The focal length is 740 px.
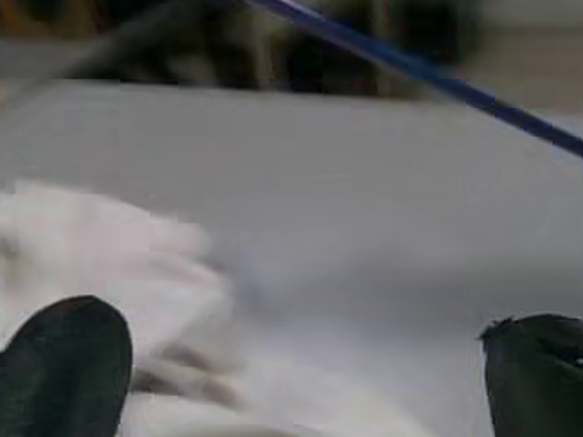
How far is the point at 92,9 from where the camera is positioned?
0.95 m

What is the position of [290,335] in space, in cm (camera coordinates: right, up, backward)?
(-0.1, -6.7, -41.2)

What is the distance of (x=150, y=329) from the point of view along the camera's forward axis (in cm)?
33.6

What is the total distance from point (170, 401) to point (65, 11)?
0.80 metres

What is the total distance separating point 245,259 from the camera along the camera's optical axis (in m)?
0.48

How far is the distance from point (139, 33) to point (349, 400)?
752 millimetres

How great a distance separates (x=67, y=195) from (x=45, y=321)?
448mm

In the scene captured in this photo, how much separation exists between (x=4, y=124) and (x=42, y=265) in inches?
14.77

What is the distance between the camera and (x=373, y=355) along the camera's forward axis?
1.283ft

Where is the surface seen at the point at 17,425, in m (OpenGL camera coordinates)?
(-0.025, -0.019, -0.064)

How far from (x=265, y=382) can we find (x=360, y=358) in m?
0.07

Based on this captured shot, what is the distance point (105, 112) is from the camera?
77.4 cm

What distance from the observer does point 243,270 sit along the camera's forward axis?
1.538 feet

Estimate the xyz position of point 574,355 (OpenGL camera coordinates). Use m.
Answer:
(0.031, -0.015, -0.081)

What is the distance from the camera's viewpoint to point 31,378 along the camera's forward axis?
7.2 centimetres

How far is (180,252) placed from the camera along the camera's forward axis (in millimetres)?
446

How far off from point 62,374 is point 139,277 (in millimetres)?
320

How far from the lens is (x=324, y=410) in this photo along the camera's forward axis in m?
0.33
